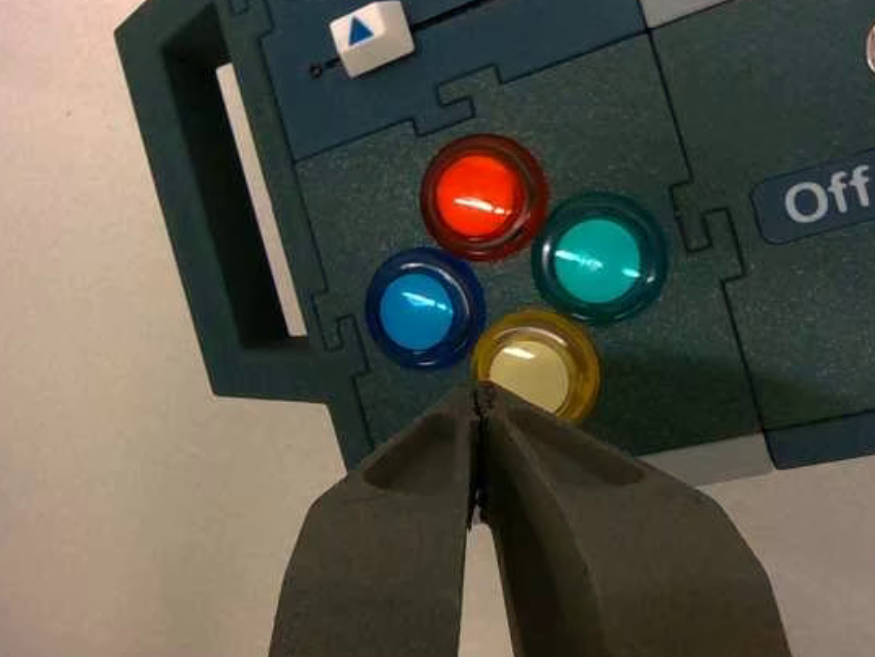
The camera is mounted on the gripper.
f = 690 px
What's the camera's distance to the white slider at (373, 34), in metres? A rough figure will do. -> 0.17 metres
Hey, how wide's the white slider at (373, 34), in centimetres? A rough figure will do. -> 2 centimetres
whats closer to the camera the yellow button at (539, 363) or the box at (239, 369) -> the yellow button
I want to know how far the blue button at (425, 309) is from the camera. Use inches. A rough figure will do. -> 7 inches
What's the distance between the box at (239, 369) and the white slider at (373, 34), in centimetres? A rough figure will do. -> 10 centimetres
